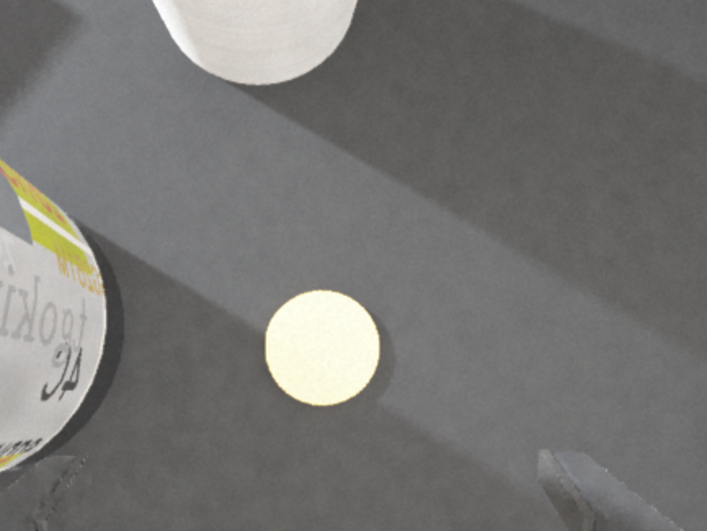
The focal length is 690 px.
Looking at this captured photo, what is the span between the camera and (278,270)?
0.155 m

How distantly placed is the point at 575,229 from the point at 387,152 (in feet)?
0.152

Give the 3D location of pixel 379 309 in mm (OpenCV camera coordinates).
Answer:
(6, 10, 155)

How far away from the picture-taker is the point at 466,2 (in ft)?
0.562

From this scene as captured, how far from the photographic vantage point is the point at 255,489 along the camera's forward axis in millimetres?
145

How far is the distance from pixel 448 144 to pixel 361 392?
6.1cm

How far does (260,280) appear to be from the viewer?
154mm

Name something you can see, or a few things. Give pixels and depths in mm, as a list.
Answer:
- coin [322, 347]: 150 mm

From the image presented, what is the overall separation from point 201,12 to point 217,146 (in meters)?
0.035

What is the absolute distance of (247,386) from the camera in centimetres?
14.9

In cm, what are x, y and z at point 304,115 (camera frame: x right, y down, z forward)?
(-1.2, -3.5, 16.3)

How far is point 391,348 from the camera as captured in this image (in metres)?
0.153

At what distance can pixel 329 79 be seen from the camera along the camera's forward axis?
165 millimetres

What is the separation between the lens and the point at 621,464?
15.2 cm

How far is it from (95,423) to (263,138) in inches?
2.95
